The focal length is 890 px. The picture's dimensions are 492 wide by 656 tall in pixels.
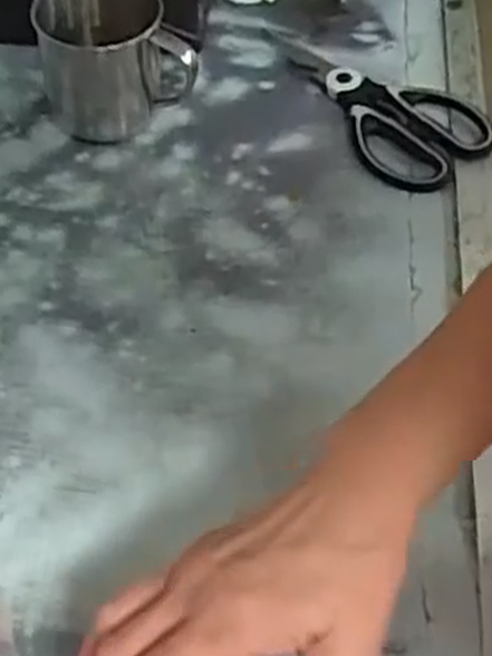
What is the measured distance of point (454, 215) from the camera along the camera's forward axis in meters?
0.56

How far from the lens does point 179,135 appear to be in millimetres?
609

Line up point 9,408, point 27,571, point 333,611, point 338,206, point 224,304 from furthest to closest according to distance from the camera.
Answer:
point 338,206 > point 224,304 > point 9,408 > point 27,571 > point 333,611

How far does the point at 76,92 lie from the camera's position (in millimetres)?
616

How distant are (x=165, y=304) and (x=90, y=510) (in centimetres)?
13.6

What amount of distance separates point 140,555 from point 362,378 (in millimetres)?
152

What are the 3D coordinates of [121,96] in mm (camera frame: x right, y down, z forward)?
(-87, -160, 614)

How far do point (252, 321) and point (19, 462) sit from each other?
0.504 ft

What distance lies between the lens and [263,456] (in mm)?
458

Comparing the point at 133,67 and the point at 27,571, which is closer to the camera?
the point at 27,571

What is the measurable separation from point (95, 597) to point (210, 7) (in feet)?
1.52

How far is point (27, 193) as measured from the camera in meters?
0.57

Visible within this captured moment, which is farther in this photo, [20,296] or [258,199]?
[258,199]

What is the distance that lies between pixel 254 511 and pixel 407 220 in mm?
221

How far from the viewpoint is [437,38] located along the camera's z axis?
0.69 metres

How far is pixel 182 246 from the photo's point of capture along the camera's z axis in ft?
1.79

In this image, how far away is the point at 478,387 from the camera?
1.165ft

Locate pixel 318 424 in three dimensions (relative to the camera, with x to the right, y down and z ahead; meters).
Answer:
(0.038, 0.051, 0.470)

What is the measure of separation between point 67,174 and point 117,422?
193mm

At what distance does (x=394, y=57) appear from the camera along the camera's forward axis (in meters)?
0.67

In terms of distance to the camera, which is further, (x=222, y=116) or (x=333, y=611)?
(x=222, y=116)

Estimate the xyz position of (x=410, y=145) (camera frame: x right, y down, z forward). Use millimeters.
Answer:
(109, -121, 600)

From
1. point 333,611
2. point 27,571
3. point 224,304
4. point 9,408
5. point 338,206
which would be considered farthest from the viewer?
point 338,206
